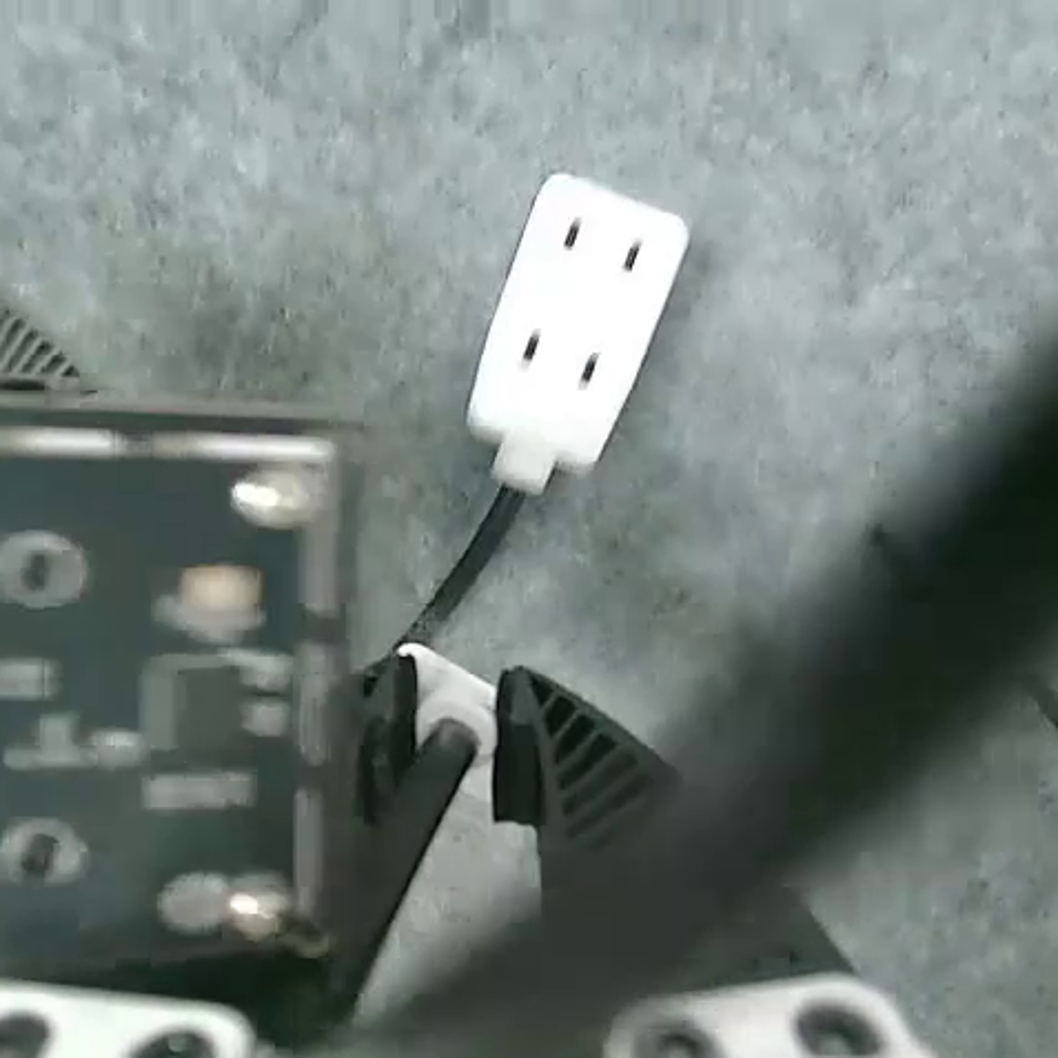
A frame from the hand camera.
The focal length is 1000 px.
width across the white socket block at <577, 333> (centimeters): 3.0
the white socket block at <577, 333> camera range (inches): 7.5
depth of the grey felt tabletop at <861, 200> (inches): 8.3
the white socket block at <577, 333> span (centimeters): 5.9
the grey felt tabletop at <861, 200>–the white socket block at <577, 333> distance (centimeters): 7.2
